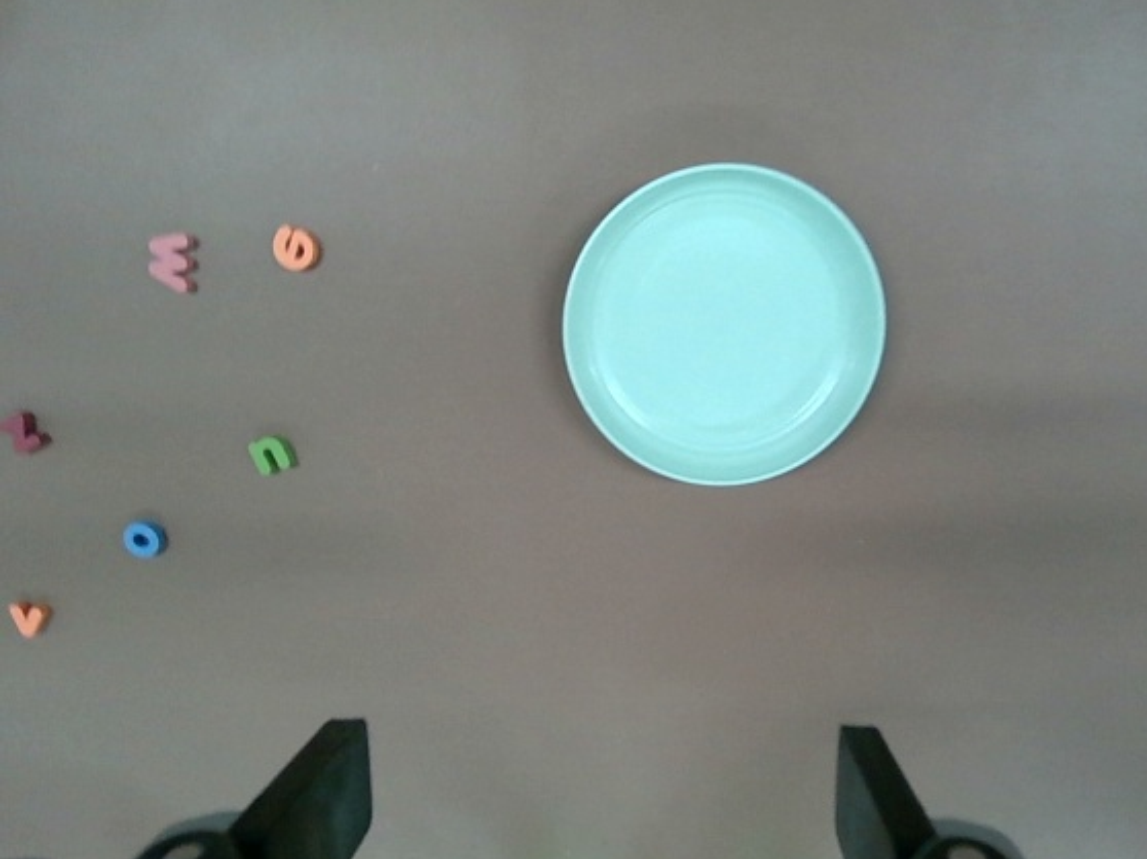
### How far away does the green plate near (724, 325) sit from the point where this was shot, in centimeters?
It's 51.0 centimeters away.

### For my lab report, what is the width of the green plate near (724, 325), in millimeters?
199 millimeters wide.

